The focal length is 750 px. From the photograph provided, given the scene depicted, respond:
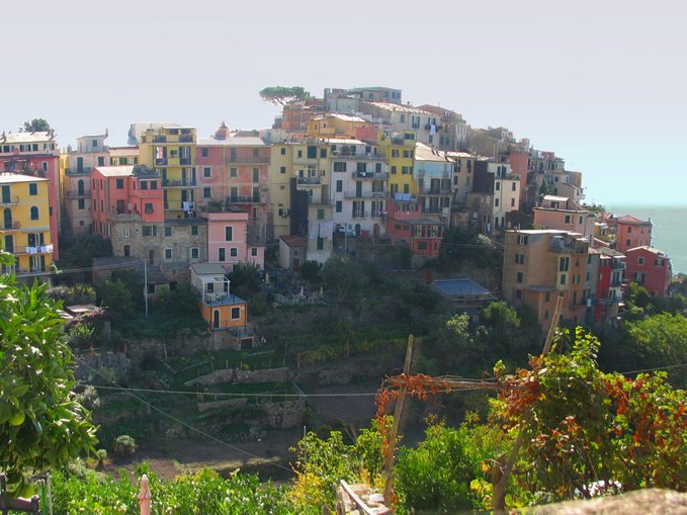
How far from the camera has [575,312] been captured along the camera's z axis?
44.6 meters

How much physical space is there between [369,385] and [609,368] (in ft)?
43.5

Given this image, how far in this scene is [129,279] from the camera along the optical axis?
3678 cm

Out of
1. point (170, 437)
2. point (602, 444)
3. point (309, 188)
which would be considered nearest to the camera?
point (602, 444)

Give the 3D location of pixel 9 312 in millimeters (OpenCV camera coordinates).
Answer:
(-2645, 433, 5851)

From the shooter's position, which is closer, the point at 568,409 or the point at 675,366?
the point at 568,409

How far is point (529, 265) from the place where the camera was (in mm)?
43386

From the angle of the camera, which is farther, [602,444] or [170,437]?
[170,437]

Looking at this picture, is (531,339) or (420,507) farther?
(531,339)

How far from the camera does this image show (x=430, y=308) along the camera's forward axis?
40.5 metres

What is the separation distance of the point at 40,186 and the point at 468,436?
2640 centimetres

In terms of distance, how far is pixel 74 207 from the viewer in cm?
4254

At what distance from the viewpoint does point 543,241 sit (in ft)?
142

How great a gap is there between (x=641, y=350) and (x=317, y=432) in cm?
1880

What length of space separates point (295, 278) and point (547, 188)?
26.8 m

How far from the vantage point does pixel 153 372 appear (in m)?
32.9

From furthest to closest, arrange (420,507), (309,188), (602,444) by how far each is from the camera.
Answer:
(309,188) → (420,507) → (602,444)

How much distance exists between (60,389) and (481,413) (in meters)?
29.4

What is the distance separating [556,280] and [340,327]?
13661 millimetres

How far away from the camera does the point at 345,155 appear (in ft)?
149

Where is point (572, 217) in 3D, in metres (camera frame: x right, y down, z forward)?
(14.59, -2.59, 49.07)

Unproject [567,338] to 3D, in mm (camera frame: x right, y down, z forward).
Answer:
(3387, 1229, 11644)

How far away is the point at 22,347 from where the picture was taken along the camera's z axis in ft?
19.2
